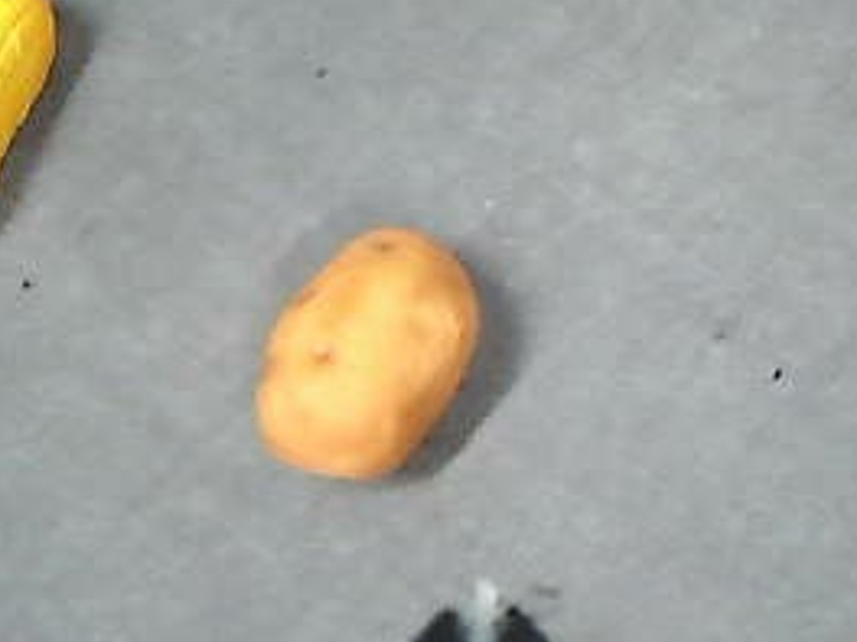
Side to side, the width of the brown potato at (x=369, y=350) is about six centimetres.
